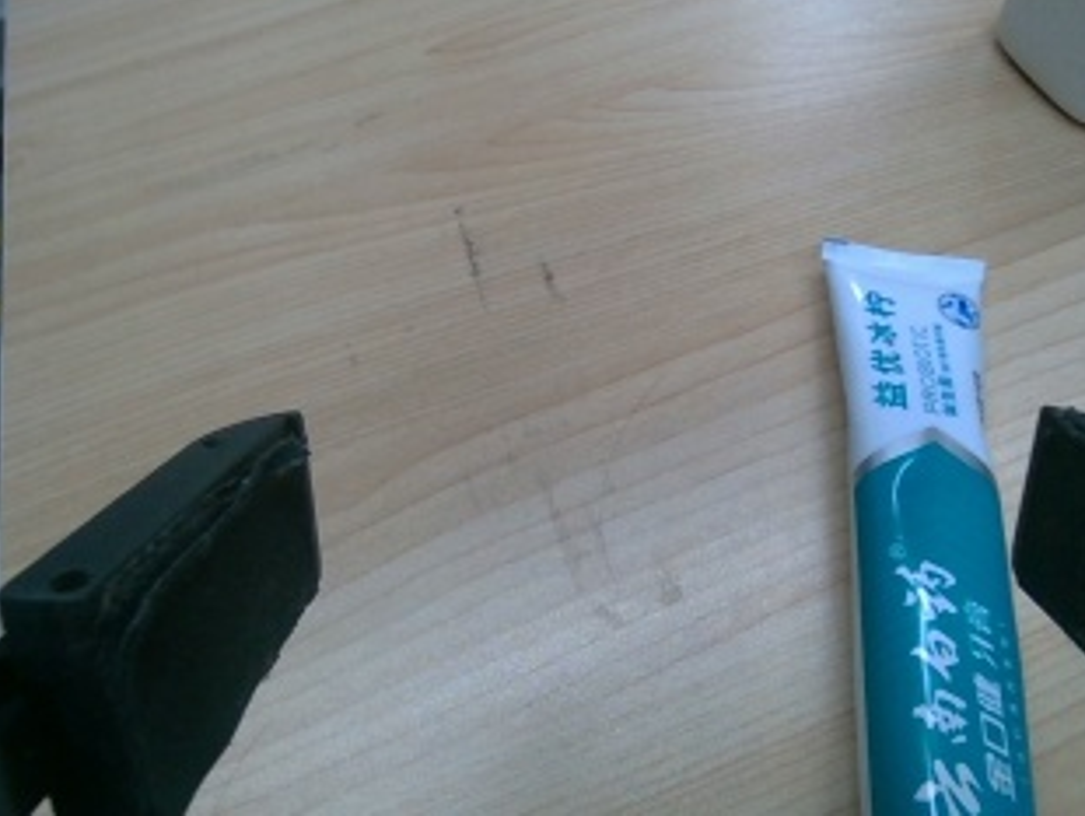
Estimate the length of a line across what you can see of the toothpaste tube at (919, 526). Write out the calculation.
Physical span ≈ 3.3 cm
Endpoints: (851, 532), (1001, 521)
Span in the image = √((1001 - 851)² + (532 - 521)²) = 150 px
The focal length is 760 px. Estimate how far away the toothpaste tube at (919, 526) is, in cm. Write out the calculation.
Depth = focal length × physical span / span in the image = 760 × 3.3 / 150 = 16.7 cm
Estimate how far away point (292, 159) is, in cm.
26.8
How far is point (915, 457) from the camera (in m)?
0.178
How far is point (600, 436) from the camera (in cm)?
20.9
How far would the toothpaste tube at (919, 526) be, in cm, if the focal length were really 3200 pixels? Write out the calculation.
Depth = focal length × physical span / span in the image = 3200 × 3.3 / 150 = 70.4 cm
